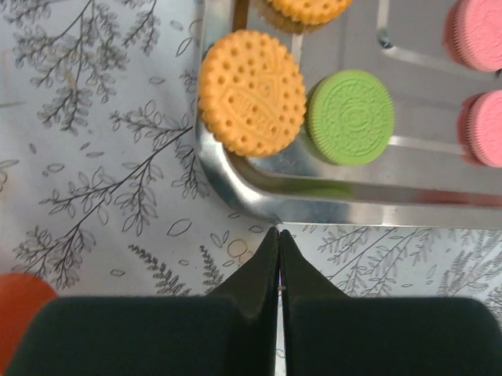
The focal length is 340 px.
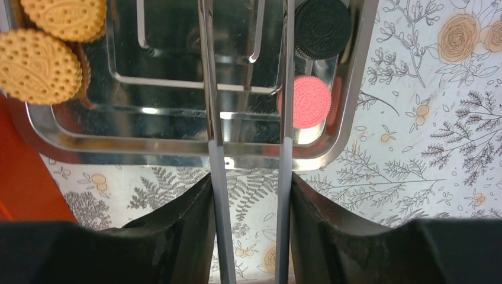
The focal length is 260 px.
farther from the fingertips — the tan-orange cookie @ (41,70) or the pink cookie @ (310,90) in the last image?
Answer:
the tan-orange cookie
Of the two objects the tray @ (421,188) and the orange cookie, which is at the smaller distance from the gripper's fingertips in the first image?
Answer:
the orange cookie
